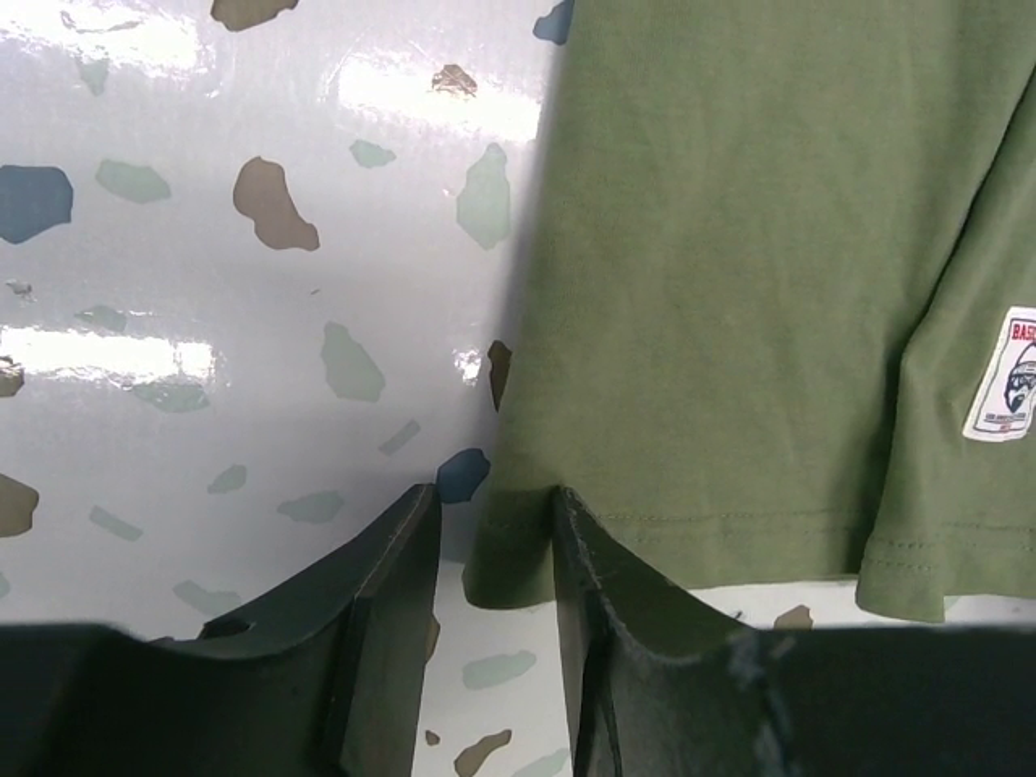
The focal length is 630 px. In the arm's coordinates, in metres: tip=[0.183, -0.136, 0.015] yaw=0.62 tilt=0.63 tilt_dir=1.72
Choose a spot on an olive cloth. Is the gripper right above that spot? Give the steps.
Olive cloth: at (782, 271)
Going straight down, the gripper lands at: (490, 493)
Error right in the image ≈ 0.078 m
Error up in the image ≈ 0.051 m
Image right, in the arm's axes = (cos(yaw), sin(yaw)) = (cos(0.62), sin(0.62)) = (0.814, 0.581)
Image up, in the arm's axes = (-sin(yaw), cos(yaw)) = (-0.581, 0.814)
Move = error right × image right + error up × image up = 0.078 × (0.814, 0.581) + 0.051 × (-0.581, 0.814) = (0.034, 0.087) m
Goal = tip + move = (0.183, -0.136) + (0.034, 0.087) = (0.217, -0.049) m
Length of the move = √(0.034² + 0.087²) = 0.093 m
Lined up (within 0.02 m)? 0.093 ≥ 0.02, so no
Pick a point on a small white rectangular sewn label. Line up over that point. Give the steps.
Small white rectangular sewn label: at (1001, 408)
Going straight down, the gripper lands at: (490, 493)
Error right in the image ≈ 0.158 m
Error up in the image ≈ 0.009 m
Image right, in the arm's axes = (cos(yaw), sin(yaw)) = (cos(0.62), sin(0.62)) = (0.814, 0.581)
Image up, in the arm's axes = (-sin(yaw), cos(yaw)) = (-0.581, 0.814)
Move = error right × image right + error up × image up = 0.158 × (0.814, 0.581) + 0.009 × (-0.581, 0.814) = (0.123, 0.099) m
Goal = tip + move = (0.183, -0.136) + (0.123, 0.099) = (0.306, -0.037) m
Length of the move = √(0.123² + 0.099²) = 0.158 m
Lined up before moving (within 0.02 m)? 0.158 ≥ 0.02, so no
